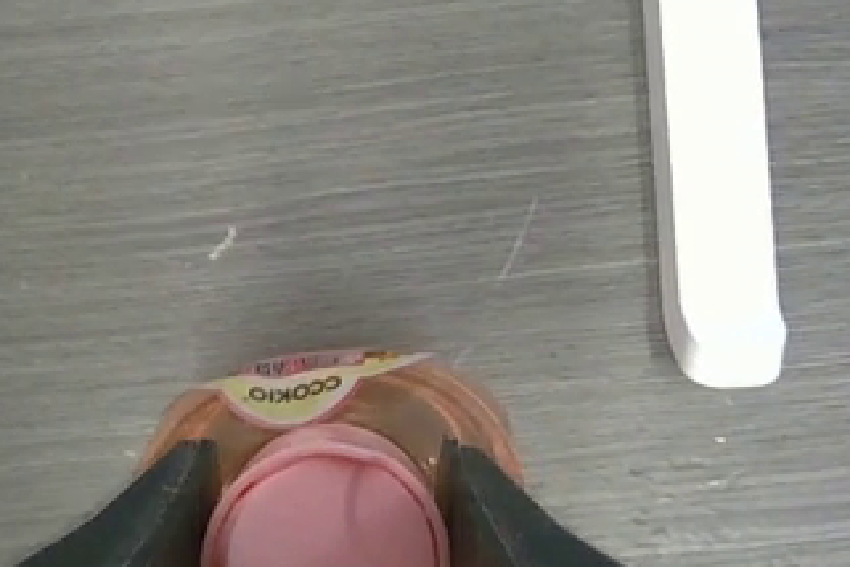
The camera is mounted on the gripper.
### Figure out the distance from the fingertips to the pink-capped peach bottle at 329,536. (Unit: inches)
1.0

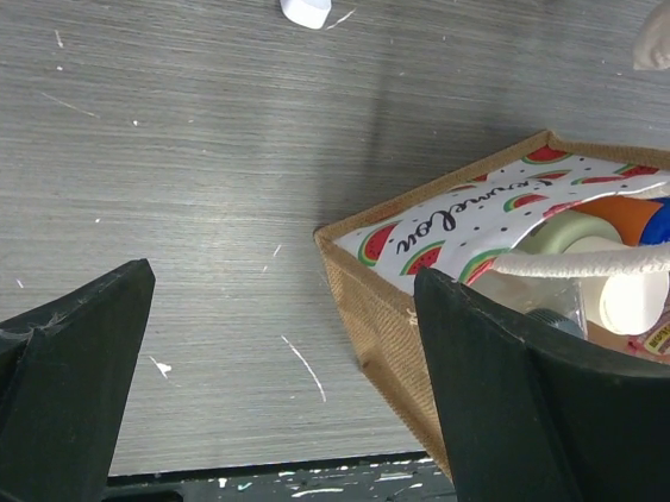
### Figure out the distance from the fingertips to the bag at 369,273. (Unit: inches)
6.1

